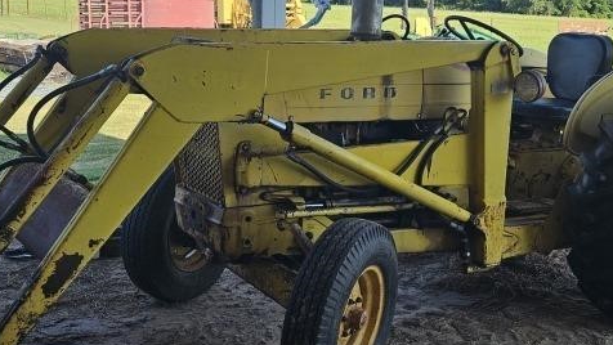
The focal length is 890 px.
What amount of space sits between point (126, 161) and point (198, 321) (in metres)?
1.66

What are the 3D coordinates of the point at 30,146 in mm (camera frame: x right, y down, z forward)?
(-1158, -111, 3865)

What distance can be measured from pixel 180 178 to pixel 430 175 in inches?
46.6

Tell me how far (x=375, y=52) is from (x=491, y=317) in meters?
1.73

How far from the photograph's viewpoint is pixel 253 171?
3858 millimetres

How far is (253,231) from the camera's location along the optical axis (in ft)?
12.8

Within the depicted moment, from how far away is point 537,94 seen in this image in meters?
4.30

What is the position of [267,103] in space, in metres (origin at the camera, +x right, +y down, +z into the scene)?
(-0.17, -0.30, 3.86)

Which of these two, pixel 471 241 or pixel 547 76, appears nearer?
pixel 471 241

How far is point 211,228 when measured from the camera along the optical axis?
392 centimetres

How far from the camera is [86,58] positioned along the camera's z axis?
167 inches

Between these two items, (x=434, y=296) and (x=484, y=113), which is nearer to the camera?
(x=484, y=113)

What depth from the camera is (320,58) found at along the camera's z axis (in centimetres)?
366

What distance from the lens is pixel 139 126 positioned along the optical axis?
3.18 m

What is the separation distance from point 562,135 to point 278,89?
1.84 meters

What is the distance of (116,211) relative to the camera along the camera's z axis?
3.14m

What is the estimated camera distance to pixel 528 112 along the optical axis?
508 cm

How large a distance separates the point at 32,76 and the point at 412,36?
2.31 meters

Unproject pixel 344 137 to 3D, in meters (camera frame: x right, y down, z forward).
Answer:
(0.18, -0.17, 4.23)

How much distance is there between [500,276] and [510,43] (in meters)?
1.78
